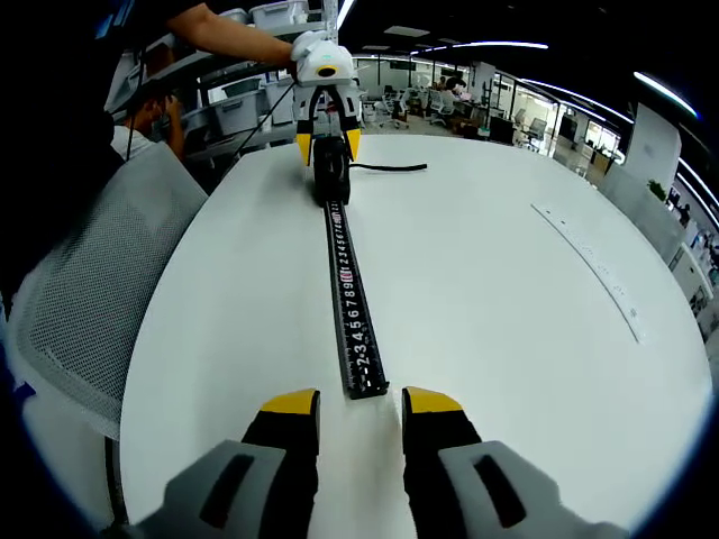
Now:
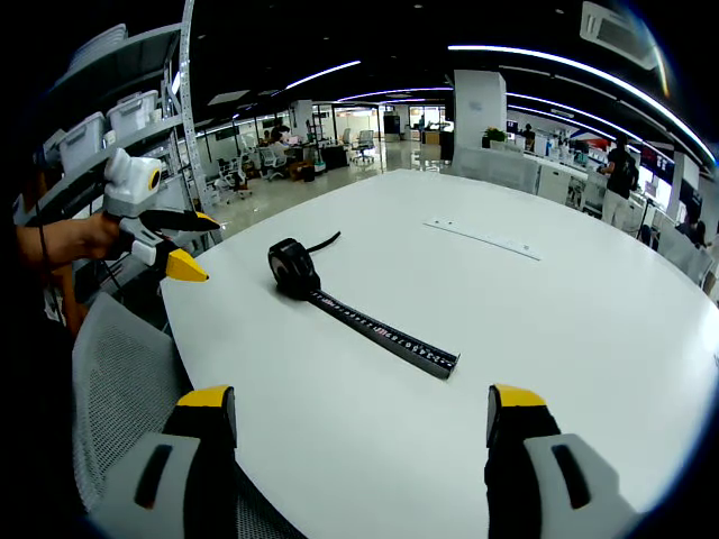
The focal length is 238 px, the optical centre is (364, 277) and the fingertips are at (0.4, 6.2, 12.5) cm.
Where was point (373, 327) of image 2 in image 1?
[344, 266]
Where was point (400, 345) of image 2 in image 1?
[345, 307]
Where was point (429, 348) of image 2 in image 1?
[370, 339]
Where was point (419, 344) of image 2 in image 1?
[366, 324]
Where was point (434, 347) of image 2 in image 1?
[375, 344]
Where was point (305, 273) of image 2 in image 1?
[336, 174]
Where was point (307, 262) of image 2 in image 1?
[340, 164]
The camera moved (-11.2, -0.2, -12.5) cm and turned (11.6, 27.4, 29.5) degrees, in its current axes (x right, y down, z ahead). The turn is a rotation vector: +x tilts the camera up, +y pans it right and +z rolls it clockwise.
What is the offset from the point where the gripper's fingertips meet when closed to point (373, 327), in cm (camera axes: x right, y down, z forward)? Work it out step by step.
Match in image 1: (344, 266)
Lens distortion: small
Corrected for the turn = (344, 266) rotated by (-11.6, -27.4, -29.5) degrees = (228, 362)
Parallax in x = 228 − 373 = -145 px
Pixels from centre = 228 − 364 = -136 px
Depth = (focal length × move right − pixels from centre × move ahead) ÷ parallax = (238 × (-11.2) − (-136) × (-12.5)) ÷ (-145) = (-2665.6 − 1700) ÷ (-145) = -4365.6 ÷ (-145) = 30.1 cm
Right of the camera ≈ 1.2 cm
Down from the camera ≈ 6.5 cm
From the fingertips = (right, down, depth) − fingertips = (1.2, 6.5, 30.1) − (0.4, 6.2, 12.5) = (0.8, 0.3, 17.6) cm
Would the fingertips close on that exact spot? no
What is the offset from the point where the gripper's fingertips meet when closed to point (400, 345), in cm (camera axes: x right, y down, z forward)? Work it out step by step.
Match in image 1: (345, 307)
Lens distortion: small
Corrected for the turn = (345, 307) rotated by (-11.6, -27.4, -29.5) degrees = (253, 405)
Parallax in x = 253 − 400 = -147 px
Pixels from centre = 253 − 364 = -111 px
Depth = (focal length × move right − pixels from centre × move ahead) ÷ parallax = (238 × (-11.2) − (-111) × (-12.5)) ÷ (-147) = (-2665.6 − 1387.5) ÷ (-147) = -4053.1 ÷ (-147) = 27.6 cm
Right of the camera ≈ 4.4 cm
Down from the camera ≈ 8.2 cm
From the fingertips = (right, down, depth) − fingertips = (4.4, 8.2, 27.6) − (0.4, 6.2, 12.5) = (4.0, 2.0, 15.1) cm
Would the fingertips close on that exact spot? no
